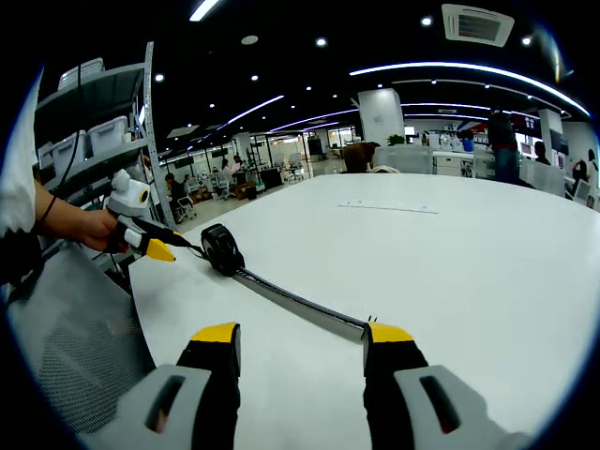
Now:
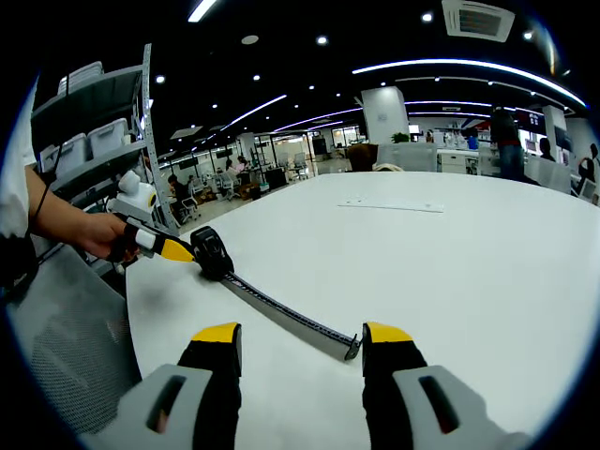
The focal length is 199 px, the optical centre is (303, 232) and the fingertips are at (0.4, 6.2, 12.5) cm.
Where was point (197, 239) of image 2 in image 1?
[209, 236]
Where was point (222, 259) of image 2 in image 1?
[234, 255]
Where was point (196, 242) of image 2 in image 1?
[208, 239]
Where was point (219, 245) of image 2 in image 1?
[231, 241]
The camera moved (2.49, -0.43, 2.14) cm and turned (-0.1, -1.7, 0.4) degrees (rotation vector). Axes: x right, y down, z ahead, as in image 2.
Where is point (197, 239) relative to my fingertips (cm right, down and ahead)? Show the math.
In image 1: (209, 236)
Lens distortion: too large to triangulate
Estimated depth ≈ 30.3 cm
Right of the camera ≈ -17.9 cm
Down from the camera ≈ 1.1 cm
From the fingertips = (right, down, depth) - fingertips = (-17.9, 1.1, 30.3) - (0.4, 6.2, 12.5) = (-18.3, -5.1, 17.8) cm
If I closed now, would that point be between the fingertips? no
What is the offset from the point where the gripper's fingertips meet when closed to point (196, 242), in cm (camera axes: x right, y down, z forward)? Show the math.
In image 1: (208, 239)
Lens distortion: too large to triangulate
Estimated depth ≈ 30.6 cm
Right of the camera ≈ -18.3 cm
Down from the camera ≈ 1.6 cm
From the fingertips = (right, down, depth) - fingertips = (-18.3, 1.6, 30.6) - (0.4, 6.2, 12.5) = (-18.7, -4.6, 18.1) cm
If I closed now, would that point be between the fingertips? no
